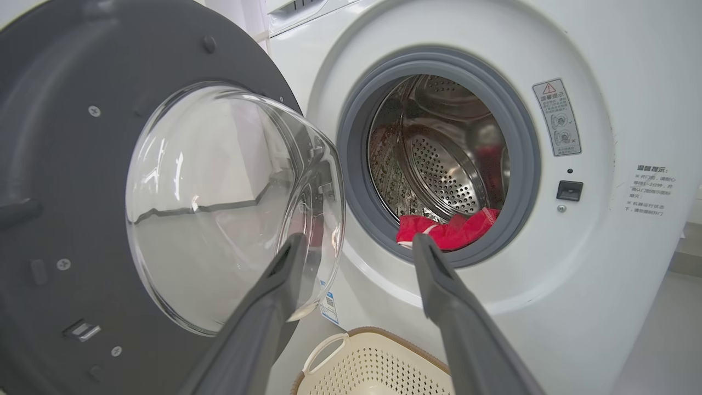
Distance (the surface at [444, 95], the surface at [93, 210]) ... 697 millimetres
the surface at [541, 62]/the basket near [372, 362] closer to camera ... the surface at [541, 62]
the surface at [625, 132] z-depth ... 231 millimetres
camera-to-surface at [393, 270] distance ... 521 millimetres
